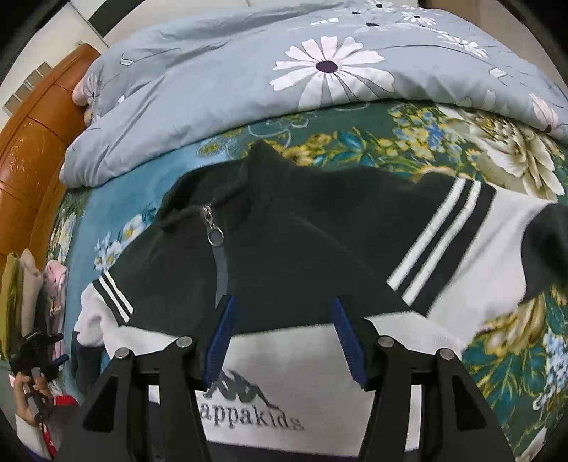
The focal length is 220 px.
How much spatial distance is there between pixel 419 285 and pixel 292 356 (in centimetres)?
11.8

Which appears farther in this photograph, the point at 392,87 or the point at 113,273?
the point at 113,273

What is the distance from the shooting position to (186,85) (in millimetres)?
367

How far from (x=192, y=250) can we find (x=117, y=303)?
0.189 metres

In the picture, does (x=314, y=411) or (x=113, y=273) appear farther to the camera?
(x=113, y=273)

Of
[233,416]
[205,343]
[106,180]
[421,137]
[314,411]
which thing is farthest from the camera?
[106,180]

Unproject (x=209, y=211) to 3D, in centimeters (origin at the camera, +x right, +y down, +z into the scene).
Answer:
(-7.5, -3.4, 21.4)

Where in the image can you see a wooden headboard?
(32, 135)

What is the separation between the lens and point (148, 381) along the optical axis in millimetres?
61

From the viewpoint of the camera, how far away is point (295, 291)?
181 mm

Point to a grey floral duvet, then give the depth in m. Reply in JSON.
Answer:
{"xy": [284, 78], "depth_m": 0.265}

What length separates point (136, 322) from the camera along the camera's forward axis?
0.230 metres

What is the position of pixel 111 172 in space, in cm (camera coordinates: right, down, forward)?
(-44.0, -18.3, 40.8)

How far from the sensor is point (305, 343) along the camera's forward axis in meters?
0.158

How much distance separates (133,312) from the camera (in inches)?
9.37

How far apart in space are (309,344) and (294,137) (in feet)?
0.807

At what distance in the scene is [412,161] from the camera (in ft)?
0.669

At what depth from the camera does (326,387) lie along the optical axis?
0.462 feet

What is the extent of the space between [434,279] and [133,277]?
1.159 feet
